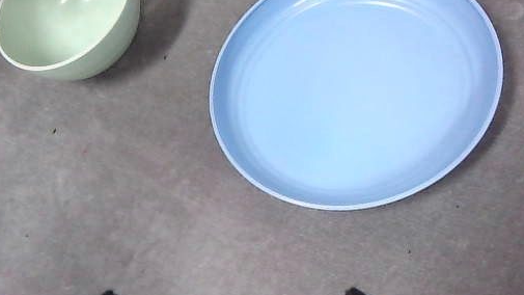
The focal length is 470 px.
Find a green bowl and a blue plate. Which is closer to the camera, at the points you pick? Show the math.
Green bowl: at (65, 32), depth ≈ 46.2 cm
Blue plate: at (356, 87), depth ≈ 35.3 cm
Depths: 35.3 < 46.2
Answer: blue plate
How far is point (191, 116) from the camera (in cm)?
39.2
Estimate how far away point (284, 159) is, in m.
0.348
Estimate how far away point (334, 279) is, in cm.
31.4
